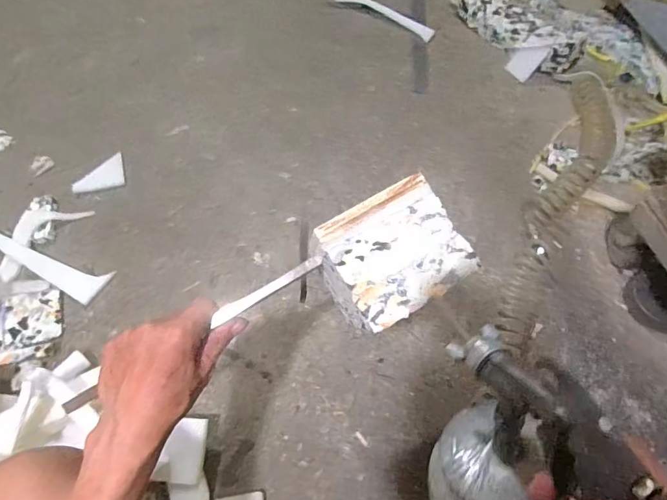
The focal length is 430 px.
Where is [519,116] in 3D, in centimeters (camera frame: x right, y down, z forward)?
(42.5, -30.4, 97.8)

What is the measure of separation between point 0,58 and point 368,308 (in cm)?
138.7

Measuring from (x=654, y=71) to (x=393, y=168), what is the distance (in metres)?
0.665

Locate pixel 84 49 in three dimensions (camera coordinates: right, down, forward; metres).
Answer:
(-0.650, -0.524, 1.170)

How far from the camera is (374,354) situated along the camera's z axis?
69.5 cm

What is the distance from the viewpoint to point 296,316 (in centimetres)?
74.9

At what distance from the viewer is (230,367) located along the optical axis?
702 millimetres

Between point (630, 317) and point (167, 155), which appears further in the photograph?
point (167, 155)

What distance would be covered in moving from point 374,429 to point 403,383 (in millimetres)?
88

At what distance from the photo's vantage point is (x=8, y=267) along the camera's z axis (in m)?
0.823

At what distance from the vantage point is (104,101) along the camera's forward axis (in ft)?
3.402

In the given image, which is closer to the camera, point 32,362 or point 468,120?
point 32,362

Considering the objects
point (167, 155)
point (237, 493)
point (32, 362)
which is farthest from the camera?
point (167, 155)

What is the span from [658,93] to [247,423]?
1109mm

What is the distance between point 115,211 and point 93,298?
190 millimetres

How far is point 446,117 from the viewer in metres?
0.989

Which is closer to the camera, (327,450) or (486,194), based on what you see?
(327,450)

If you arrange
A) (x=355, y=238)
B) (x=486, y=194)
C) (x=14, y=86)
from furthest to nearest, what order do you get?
1. (x=14, y=86)
2. (x=486, y=194)
3. (x=355, y=238)

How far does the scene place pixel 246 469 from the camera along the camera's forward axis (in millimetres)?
622

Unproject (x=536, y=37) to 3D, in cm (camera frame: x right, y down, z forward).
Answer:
(48.6, -50.4, 102.4)

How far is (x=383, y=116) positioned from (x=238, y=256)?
46.2 cm

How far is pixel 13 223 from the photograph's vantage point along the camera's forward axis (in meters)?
0.865

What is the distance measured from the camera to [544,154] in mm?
898
